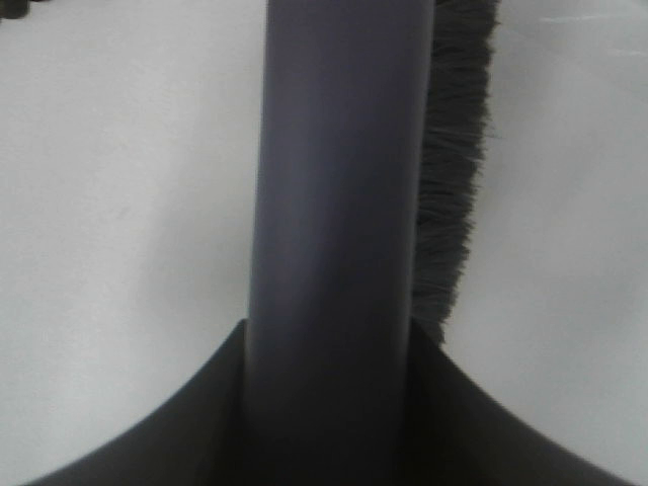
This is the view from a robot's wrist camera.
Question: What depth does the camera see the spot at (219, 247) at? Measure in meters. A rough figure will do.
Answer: Roughly 0.17 m.

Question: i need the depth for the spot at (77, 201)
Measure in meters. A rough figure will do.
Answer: Roughly 0.16 m.

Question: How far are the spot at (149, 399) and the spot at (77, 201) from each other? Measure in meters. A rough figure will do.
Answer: Roughly 0.07 m.

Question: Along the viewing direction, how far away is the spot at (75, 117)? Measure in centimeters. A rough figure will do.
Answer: Roughly 16 cm.

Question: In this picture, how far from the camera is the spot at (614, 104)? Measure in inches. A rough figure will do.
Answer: Roughly 7 in.

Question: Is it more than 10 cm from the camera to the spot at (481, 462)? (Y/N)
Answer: N.

